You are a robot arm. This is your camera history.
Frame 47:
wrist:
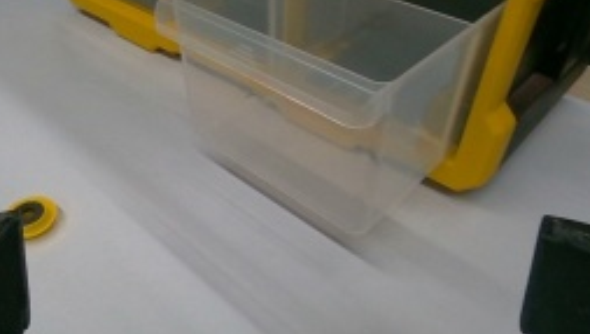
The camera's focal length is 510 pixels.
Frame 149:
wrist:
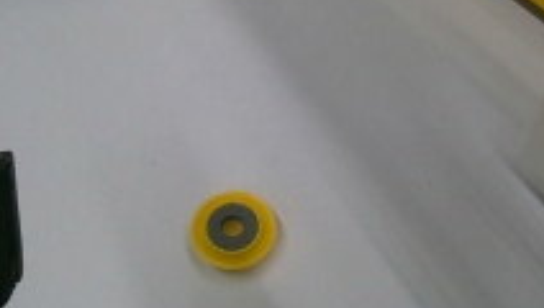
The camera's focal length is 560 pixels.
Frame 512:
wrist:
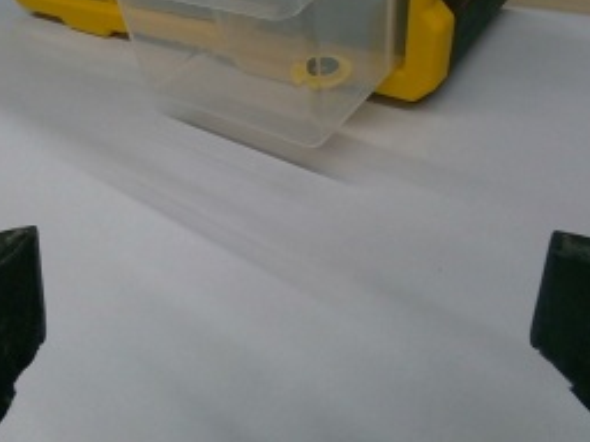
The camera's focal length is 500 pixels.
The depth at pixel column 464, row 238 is 8.3 in.
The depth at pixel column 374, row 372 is 6.9 in.
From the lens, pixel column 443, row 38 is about 9.6 in away.
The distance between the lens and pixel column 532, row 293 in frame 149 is 7.3 in.
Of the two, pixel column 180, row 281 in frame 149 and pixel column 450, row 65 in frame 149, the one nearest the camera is pixel column 180, row 281 in frame 149.
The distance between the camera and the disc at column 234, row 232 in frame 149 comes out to 7.8 in.
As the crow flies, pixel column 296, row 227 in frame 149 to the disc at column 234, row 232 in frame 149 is 0.9 in.
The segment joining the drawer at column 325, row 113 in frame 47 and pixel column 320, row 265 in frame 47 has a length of 3.5 in.
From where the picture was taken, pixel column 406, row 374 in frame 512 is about 6.8 in away.
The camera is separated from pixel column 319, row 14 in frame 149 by 10.3 in.
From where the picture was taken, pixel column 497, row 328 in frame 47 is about 8.8 in away.
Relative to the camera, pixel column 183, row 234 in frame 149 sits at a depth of 7.8 in.
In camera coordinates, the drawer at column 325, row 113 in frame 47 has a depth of 7.1 in.
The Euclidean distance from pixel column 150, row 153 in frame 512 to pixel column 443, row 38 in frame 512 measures 6.3 in.
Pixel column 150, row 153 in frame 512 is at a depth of 10.6 in.
